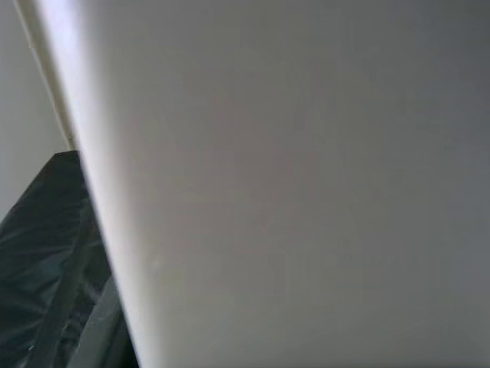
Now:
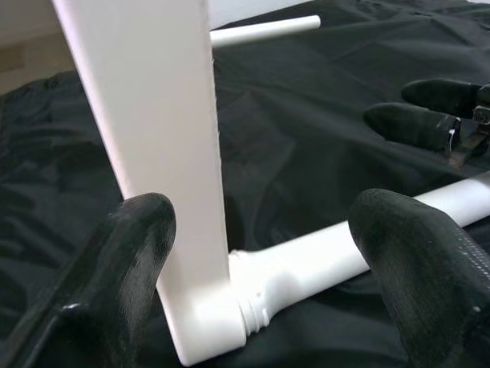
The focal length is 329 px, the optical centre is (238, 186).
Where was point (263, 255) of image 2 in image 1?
out of view
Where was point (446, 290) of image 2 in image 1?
on the gripper
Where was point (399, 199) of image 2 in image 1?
on the gripper
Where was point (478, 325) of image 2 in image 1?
on the gripper
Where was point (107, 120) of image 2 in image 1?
moved
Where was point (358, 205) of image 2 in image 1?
on the gripper
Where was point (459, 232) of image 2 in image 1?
on the gripper
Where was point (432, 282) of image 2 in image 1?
on the gripper
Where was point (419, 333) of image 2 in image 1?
on the gripper
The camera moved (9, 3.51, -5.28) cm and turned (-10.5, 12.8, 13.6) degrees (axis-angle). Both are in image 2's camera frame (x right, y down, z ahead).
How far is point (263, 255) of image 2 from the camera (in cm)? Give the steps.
In image 1: out of view, so can't triangulate
Estimated depth ≈ 21.6 cm
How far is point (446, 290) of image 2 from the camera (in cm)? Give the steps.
In image 1: it moves with the camera, so can't triangulate
Estimated depth ≈ 6.0 cm
